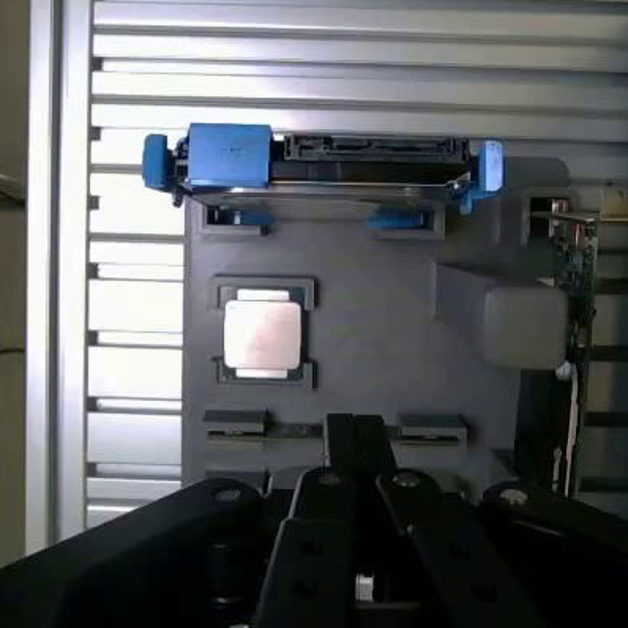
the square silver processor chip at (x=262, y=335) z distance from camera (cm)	34
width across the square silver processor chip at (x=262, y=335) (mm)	42
